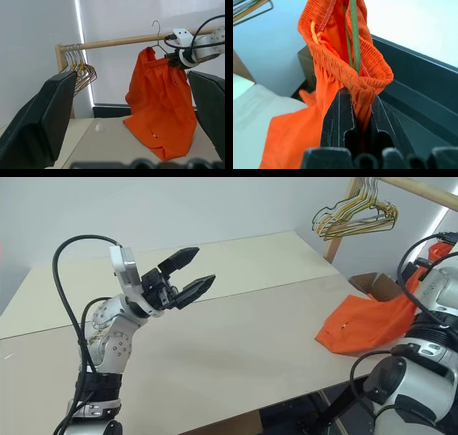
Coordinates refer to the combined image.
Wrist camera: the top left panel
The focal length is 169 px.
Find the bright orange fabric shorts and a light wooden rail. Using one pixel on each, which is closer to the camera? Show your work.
Bright orange fabric shorts: pixel (161, 101), depth ≈ 57.3 cm
Light wooden rail: pixel (120, 42), depth ≈ 70.6 cm
Comparison: 57.3 < 70.6
Closer to the camera: bright orange fabric shorts
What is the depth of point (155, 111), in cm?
58.8
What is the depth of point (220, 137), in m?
0.074
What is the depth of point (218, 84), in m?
0.078
